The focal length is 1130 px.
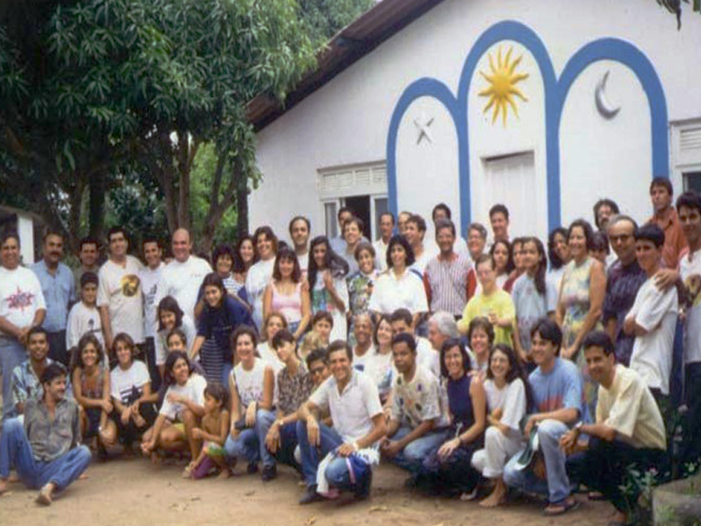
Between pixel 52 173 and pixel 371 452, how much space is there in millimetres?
6322

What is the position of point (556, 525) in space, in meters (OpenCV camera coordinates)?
(1.22, 1.55, 6.72)

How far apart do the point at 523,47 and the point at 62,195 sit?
1244 centimetres

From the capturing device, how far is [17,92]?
36.2 ft

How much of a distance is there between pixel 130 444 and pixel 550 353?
13.9 ft

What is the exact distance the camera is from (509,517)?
7019 mm

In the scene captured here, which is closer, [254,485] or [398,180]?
[254,485]

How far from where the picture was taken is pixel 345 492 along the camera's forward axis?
7836mm

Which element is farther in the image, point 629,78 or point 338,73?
point 338,73

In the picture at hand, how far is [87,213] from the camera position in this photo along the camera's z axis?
2537cm

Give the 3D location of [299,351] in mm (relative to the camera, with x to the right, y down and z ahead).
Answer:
(-408, 708, 9046)

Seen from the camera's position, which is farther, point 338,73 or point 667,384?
point 338,73

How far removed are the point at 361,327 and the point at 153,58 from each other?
160 inches

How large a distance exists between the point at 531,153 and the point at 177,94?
3.63 metres

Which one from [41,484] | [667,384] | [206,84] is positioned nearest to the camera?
[667,384]

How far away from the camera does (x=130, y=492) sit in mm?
8420

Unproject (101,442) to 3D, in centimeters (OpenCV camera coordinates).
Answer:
(-214, 155, 966)

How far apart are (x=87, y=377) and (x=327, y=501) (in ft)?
9.60

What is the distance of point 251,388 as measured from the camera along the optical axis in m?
8.89

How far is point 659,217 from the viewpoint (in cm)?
803

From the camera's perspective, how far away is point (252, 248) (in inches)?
409

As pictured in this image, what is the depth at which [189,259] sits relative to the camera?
398 inches

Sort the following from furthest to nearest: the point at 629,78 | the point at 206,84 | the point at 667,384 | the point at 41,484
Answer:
the point at 206,84 → the point at 629,78 → the point at 41,484 → the point at 667,384
